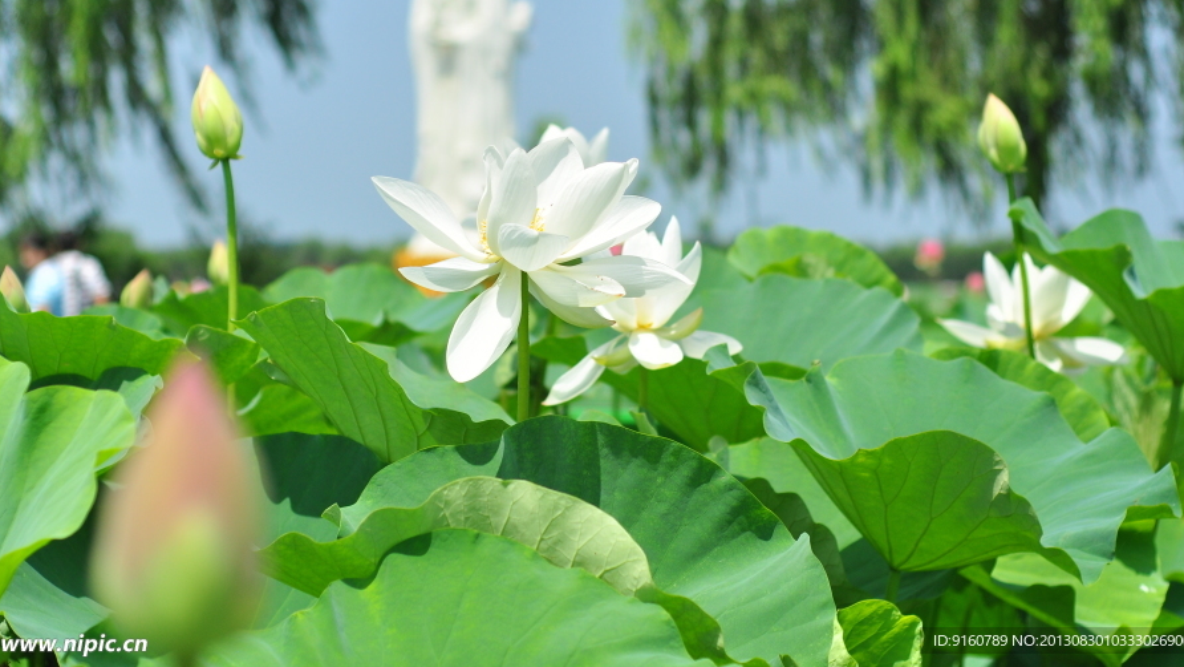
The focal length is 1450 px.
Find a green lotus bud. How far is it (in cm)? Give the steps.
Pixel: (181, 524)
Edges: (169, 650), (197, 364)
Size in pixels = sqrt((197 - 169)^2 + (650 - 364)^2) = 287 px
Real size ≈ 10.9 cm
Distance = focal length * real size / size in pixels = 1450 * 10.9 / 287 = 55.1 cm
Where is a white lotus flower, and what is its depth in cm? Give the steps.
Pixel: (531, 242)
Edges: (400, 273), (659, 210)
Size in pixels = sqrt((659 - 400)^2 + (273 - 210)^2) = 267 px
Real size ≈ 19.1 cm
Distance = focal length * real size / size in pixels = 1450 * 19.1 / 267 = 103.7 cm
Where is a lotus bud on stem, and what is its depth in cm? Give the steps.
Pixel: (1009, 164)
Edges: (993, 93), (1037, 358)
Size in pixels = sqrt((1037 - 993)^2 + (358 - 93)^2) = 269 px
Real size ≈ 27.9 cm
Distance = focal length * real size / size in pixels = 1450 * 27.9 / 269 = 150.4 cm
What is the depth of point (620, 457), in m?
0.984
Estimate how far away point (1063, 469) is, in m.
1.170
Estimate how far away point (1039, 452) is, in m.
1.186
